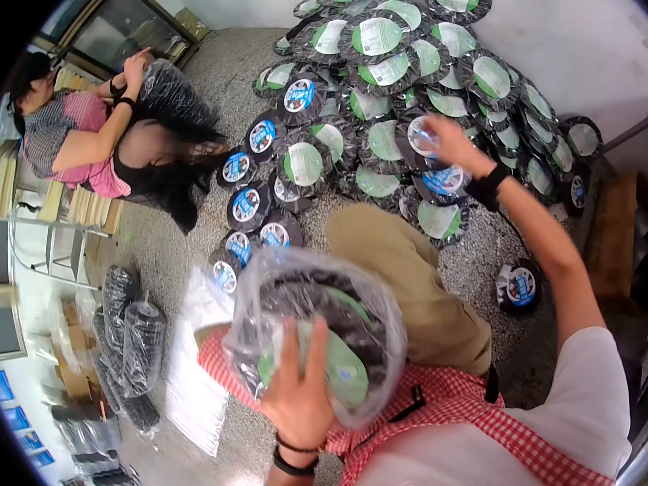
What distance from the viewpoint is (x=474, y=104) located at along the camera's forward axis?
512mm

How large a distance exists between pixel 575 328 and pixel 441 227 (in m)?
0.536

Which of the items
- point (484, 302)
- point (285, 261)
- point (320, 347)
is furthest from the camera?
point (484, 302)

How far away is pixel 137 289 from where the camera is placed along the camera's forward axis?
106.4cm

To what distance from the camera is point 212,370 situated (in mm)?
365

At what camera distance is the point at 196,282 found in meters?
0.938

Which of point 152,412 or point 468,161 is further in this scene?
point 152,412

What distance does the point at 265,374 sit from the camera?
0.267 metres

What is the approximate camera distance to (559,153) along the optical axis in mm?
494

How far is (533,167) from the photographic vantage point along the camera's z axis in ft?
1.850

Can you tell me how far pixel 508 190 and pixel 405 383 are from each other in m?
0.351

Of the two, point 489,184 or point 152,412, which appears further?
point 152,412

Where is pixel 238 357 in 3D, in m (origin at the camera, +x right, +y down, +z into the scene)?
(-0.113, 0.145, 0.282)

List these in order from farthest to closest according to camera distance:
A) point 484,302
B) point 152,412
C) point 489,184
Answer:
point 152,412
point 484,302
point 489,184

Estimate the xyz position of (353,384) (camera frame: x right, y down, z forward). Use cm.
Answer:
(2.9, 15.1, 23.4)

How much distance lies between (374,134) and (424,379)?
0.628 m

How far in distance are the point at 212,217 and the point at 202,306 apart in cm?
36.1

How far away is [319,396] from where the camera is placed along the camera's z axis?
8.17 inches

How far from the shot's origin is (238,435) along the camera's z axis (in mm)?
883

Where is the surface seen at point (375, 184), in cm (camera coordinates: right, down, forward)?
(15.2, -17.7, 72.5)

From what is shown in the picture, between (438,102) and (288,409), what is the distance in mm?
722

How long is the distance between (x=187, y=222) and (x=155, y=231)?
10.44 inches

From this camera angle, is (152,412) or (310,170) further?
(152,412)
